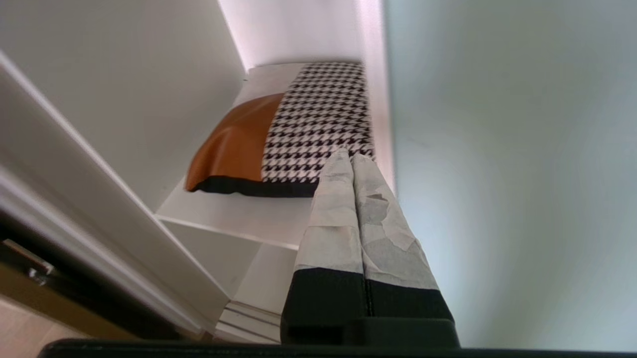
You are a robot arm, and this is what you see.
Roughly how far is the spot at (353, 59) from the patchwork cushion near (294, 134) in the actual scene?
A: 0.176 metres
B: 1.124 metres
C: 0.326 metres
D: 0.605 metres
C
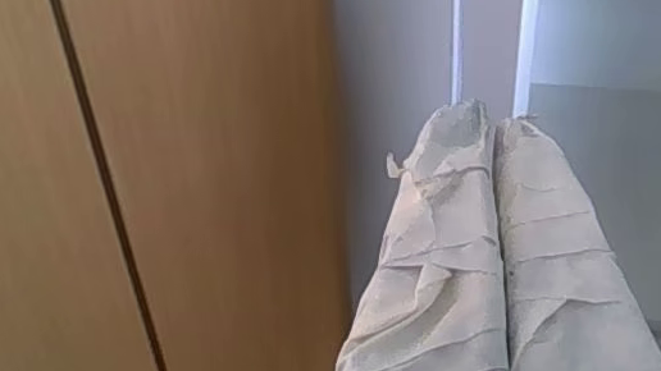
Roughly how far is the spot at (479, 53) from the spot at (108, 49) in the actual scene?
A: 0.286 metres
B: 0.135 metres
A
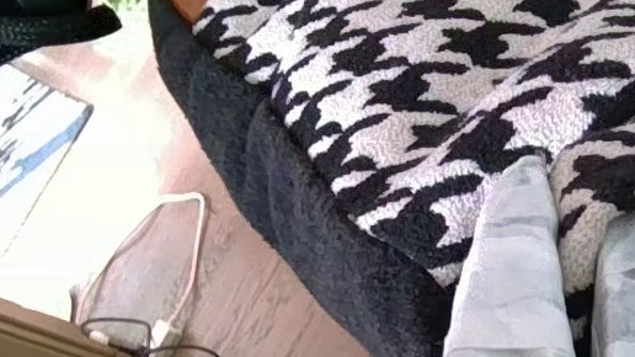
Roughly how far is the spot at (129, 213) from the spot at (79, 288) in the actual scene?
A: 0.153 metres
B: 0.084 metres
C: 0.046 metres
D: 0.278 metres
D
